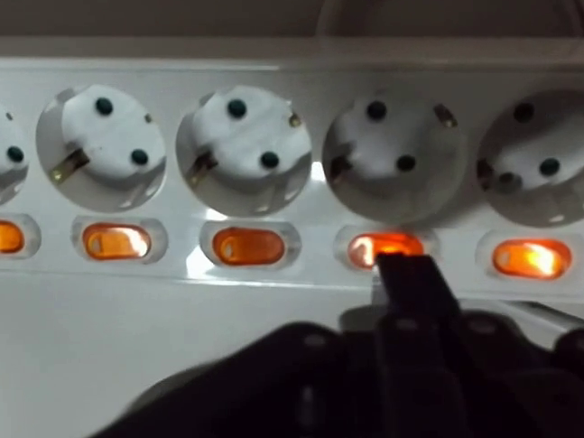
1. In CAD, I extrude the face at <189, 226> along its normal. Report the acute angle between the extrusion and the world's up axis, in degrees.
8
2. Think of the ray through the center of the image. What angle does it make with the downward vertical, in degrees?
26
